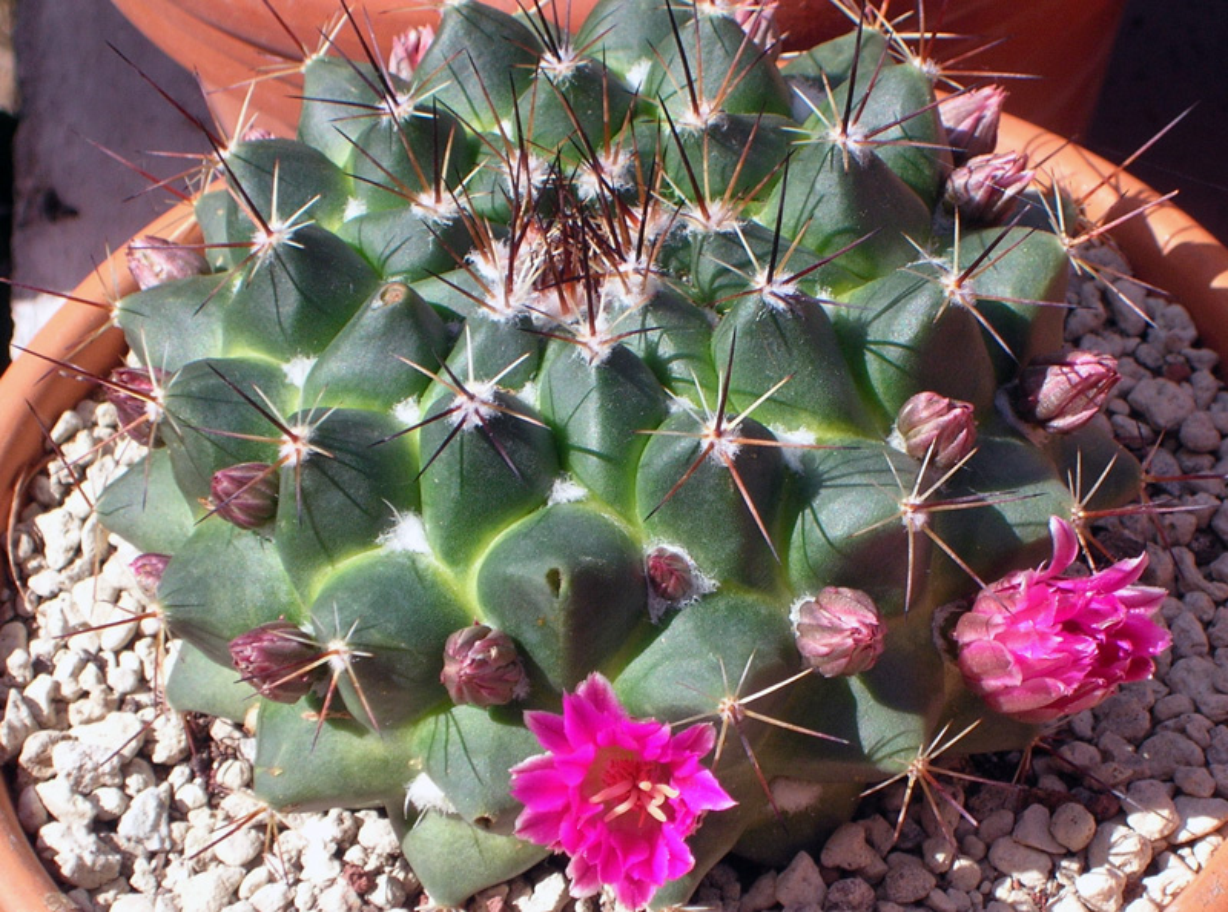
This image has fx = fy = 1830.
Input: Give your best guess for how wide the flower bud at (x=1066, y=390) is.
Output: Around 0.8 cm.
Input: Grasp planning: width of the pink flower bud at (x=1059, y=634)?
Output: Around 1.8 cm.
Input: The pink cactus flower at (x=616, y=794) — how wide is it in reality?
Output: Around 1.9 cm.
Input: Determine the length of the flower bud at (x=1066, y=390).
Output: Around 1.1 cm.
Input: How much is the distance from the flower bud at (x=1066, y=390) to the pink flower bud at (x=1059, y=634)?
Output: Around 2.9 cm.
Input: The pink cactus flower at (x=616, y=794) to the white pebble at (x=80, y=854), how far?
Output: Around 7.0 cm.
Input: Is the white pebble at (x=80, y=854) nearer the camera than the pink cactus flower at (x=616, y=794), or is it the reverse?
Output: The pink cactus flower.
